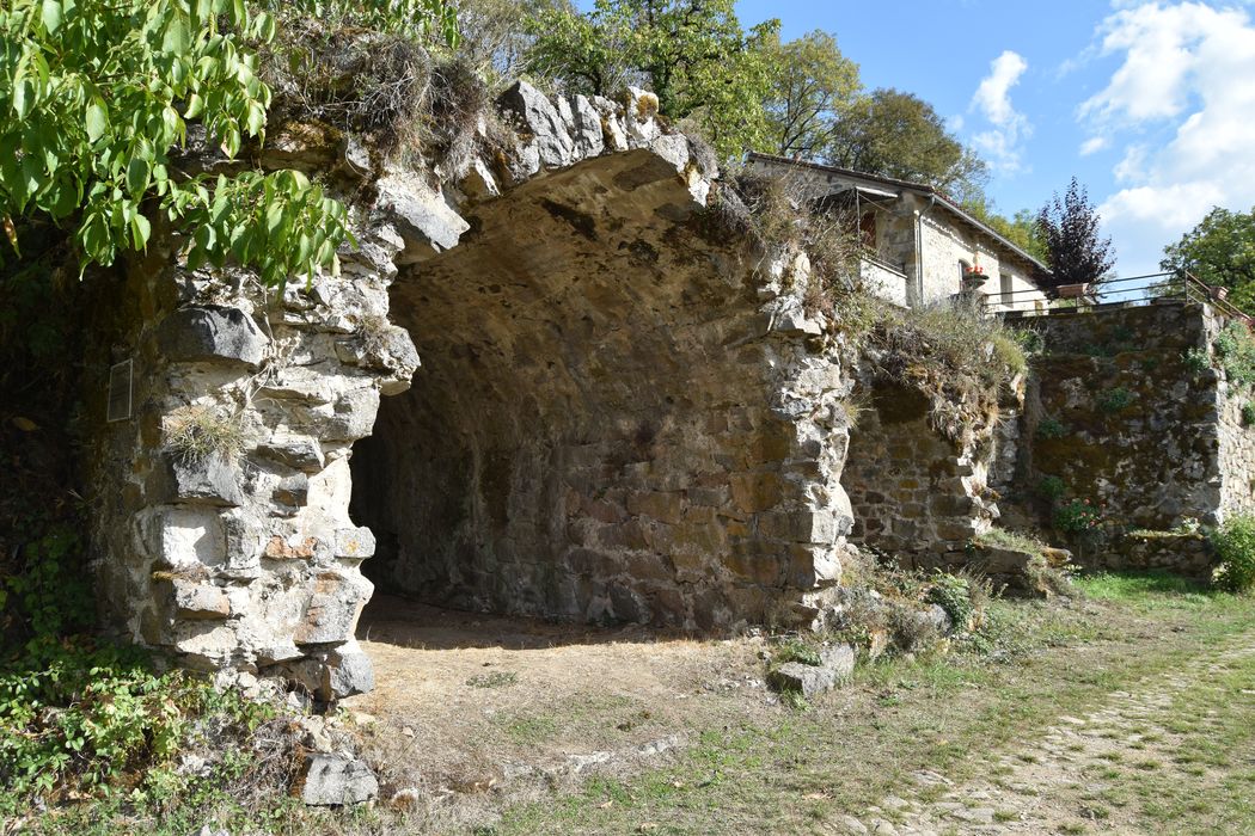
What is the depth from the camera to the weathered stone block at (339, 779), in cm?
389.5
